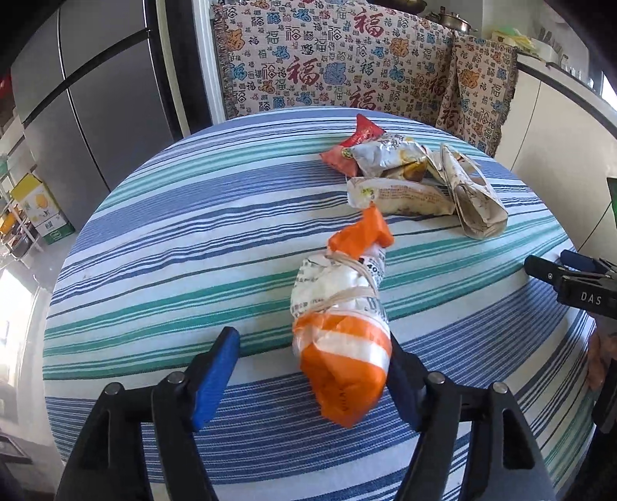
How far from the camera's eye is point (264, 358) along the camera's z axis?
0.367 feet

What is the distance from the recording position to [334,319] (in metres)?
0.09

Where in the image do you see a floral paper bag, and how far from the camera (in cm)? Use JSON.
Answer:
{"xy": [474, 197], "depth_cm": 13.9}

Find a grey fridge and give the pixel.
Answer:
(96, 96)

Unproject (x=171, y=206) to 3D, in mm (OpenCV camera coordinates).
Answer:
(-121, -55, 188)

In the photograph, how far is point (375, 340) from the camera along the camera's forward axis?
0.08 m

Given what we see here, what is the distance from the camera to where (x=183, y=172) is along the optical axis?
225 mm

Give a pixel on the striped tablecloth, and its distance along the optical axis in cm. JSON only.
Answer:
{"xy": [174, 251], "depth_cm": 15.5}

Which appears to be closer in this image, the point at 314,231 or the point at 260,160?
the point at 314,231

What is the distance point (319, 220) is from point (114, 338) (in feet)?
0.55

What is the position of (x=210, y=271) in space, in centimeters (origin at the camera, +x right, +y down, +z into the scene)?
(-6.0, 0.4, 14.4)

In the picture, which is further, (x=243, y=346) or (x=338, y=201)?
(x=338, y=201)

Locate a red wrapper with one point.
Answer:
(355,143)

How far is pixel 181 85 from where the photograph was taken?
0.53 m

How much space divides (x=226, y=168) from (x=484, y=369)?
0.28 m

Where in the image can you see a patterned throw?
[328, 58]

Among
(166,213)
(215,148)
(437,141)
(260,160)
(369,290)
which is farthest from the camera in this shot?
(437,141)

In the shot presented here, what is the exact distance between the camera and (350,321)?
85 millimetres

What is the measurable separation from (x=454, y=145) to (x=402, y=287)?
0.32m

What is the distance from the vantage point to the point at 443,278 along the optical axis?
14.1 cm

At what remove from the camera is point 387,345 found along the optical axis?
8.5 centimetres

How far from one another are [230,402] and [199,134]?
1.171ft
